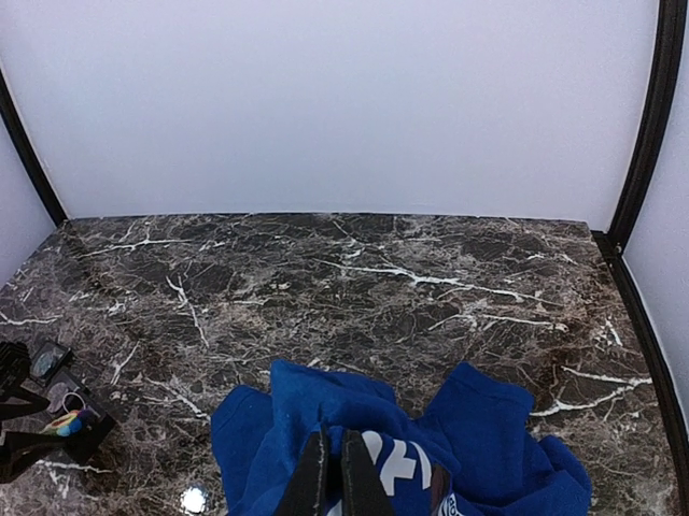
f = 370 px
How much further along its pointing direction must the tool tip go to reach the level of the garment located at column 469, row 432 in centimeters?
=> To be level with the garment, the gripper must still advance 12.3 cm.
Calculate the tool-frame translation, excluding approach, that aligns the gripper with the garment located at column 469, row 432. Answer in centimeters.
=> To line the gripper up with the garment located at column 469, row 432 in its own frame, it should move 11.4 cm right and 16.5 cm down.
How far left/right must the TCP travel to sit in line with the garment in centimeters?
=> Taken left-right from the claw, the garment is located 11.4 cm right.
